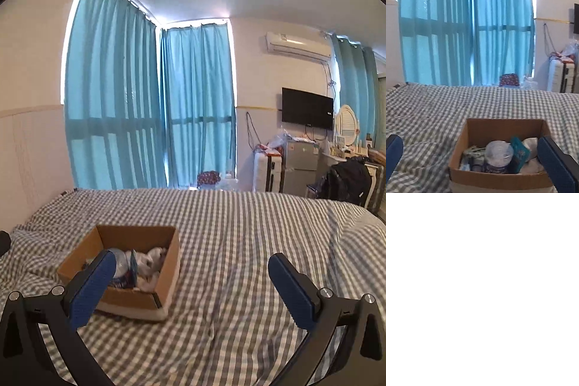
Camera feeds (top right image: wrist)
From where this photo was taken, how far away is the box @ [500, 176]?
Roughly 0.254 metres.
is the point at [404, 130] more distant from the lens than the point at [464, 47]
No.
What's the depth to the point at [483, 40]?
Roughly 2.286 metres.
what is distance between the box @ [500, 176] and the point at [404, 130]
Roughly 0.376 metres.
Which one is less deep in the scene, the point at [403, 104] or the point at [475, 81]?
The point at [403, 104].
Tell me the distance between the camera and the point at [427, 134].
Roughly 0.486 metres.
